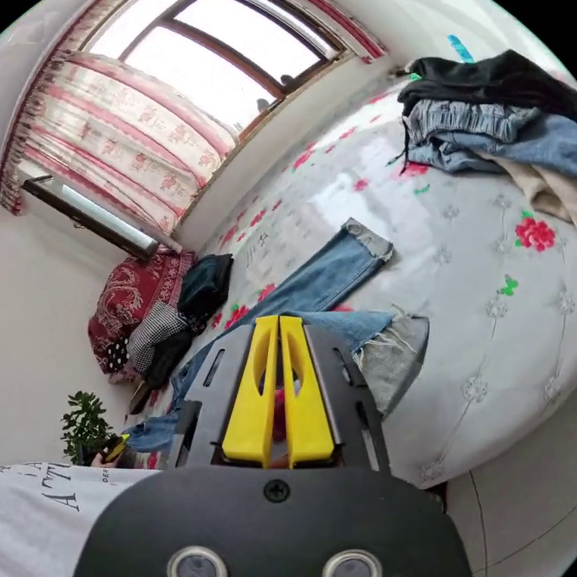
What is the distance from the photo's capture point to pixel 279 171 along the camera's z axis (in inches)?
91.74

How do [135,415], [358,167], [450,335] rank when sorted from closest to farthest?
[450,335], [358,167], [135,415]

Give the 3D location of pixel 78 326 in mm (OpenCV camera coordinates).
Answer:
(-2389, 335, 1741)

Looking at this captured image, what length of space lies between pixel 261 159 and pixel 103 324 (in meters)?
2.500

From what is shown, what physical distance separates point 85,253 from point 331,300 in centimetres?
347.0

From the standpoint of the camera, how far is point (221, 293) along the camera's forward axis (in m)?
1.327

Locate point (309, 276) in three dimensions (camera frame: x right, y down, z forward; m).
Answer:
(0.074, -0.042, 0.769)

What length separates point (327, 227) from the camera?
0.942 metres

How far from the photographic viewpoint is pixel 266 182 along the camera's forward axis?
94.54 inches

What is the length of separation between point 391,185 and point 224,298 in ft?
3.578

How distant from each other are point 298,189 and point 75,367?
270.2 cm

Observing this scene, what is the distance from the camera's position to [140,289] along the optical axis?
6.427 feet

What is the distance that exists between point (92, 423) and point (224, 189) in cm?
269.3

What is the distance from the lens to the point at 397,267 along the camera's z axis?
1.838 ft

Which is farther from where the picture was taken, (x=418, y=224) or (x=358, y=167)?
(x=358, y=167)

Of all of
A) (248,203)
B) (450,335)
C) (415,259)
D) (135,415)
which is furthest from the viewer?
(248,203)

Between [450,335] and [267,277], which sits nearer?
[450,335]

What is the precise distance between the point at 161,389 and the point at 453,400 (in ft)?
5.739

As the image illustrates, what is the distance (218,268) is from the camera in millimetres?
1451

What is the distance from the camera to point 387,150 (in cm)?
96.0

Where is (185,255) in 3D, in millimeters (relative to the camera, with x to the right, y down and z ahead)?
(-1362, -478, 2708)

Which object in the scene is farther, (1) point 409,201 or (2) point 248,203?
(2) point 248,203

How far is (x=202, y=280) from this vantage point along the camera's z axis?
1350 mm
